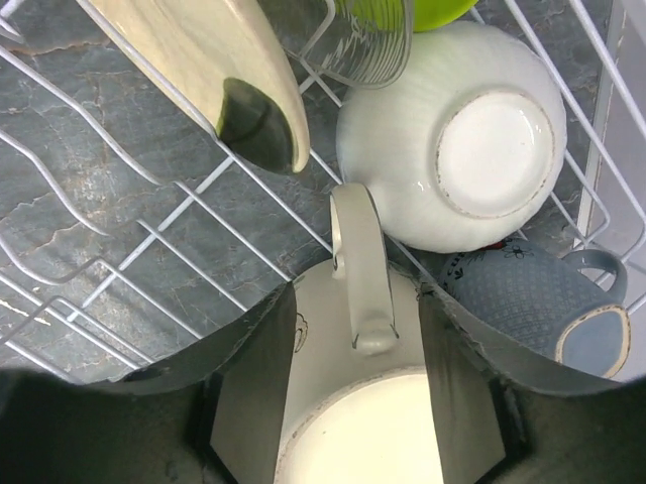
depth to point (313,372): 16 centimeters
closest to lens, point (455,433) or point (553,126): Point (455,433)
lens-to-point (334,452) distance: 16 centimeters
depth to point (19,352): 28 centimeters
point (183,464) camera depth: 6 centimeters
